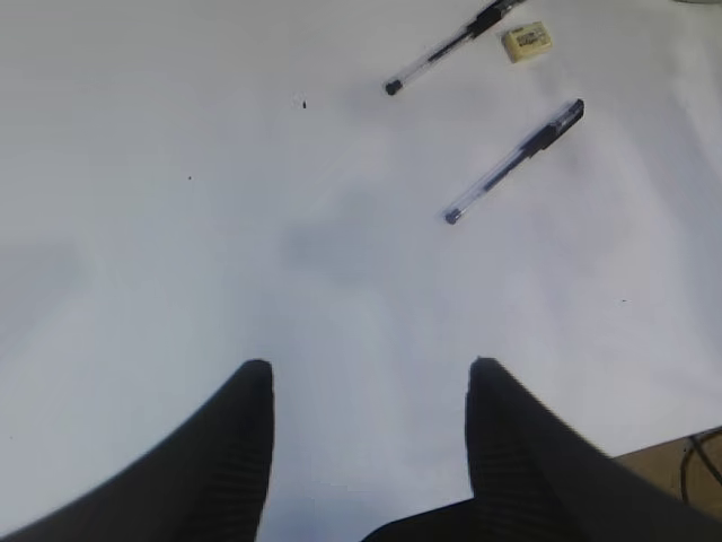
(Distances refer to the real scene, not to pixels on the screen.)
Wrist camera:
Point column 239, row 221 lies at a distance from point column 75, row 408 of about 134 mm.
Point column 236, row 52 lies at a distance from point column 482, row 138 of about 179 mm.
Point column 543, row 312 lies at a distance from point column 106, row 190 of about 294 mm.
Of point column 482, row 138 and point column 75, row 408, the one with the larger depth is point column 482, row 138.
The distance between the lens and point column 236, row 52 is 358 mm.
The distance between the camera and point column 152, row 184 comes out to 327 mm.
